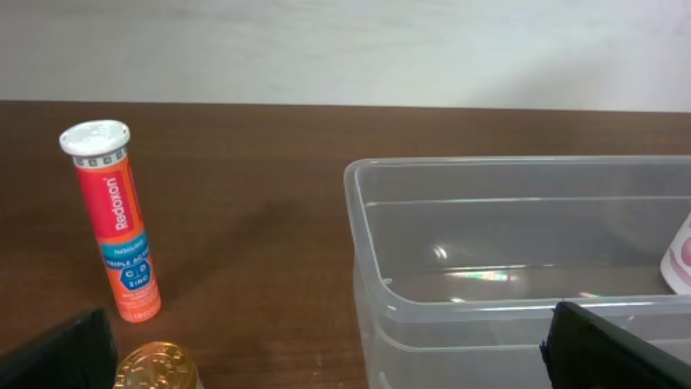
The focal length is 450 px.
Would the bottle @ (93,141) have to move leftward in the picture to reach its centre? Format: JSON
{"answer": "no"}
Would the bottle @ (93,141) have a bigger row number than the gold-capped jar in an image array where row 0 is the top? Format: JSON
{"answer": "no"}
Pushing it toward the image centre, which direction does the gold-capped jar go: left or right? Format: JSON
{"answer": "right"}
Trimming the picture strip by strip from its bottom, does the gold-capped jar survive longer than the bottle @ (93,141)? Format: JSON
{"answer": "no"}
